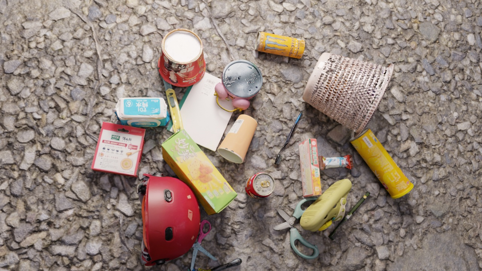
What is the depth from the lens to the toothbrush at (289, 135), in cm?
101.9
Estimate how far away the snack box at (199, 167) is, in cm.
87.3
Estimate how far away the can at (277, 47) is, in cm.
105.7
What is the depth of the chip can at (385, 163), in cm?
102.1
